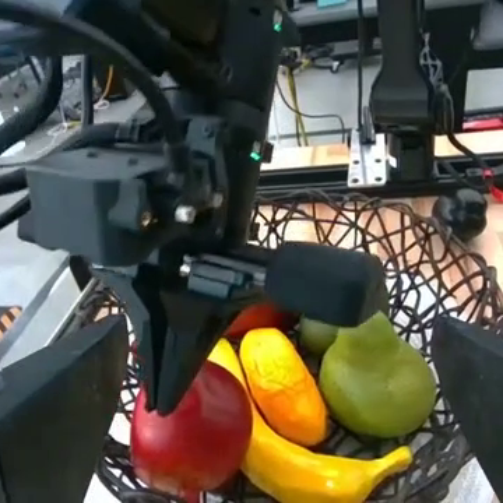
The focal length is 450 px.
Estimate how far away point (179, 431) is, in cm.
24.6
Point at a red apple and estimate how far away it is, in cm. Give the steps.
Position in the image: (193, 425)
Edge pixels: (131, 460), (249, 407)
Span in the image = sqrt((249 - 131)^2 + (460 - 407)^2) = 129 px
Actual span ≈ 7.2 cm
Distance from the camera = focal length * actual span / span in the image = 450 * 7.2 / 129 = 25.1 cm
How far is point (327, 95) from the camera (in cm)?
325.3
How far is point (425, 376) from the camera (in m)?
0.303
